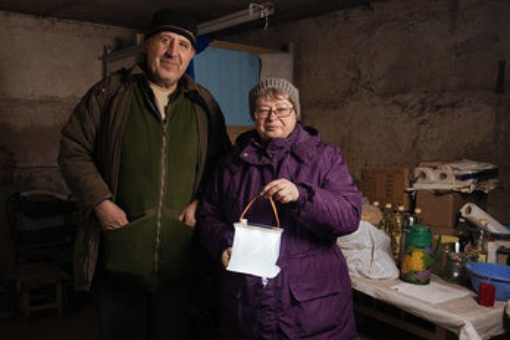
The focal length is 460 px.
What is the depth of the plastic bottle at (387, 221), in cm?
262.3
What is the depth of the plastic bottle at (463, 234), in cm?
257.3
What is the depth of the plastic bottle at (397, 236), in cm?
255.3
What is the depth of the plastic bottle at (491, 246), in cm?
230.1
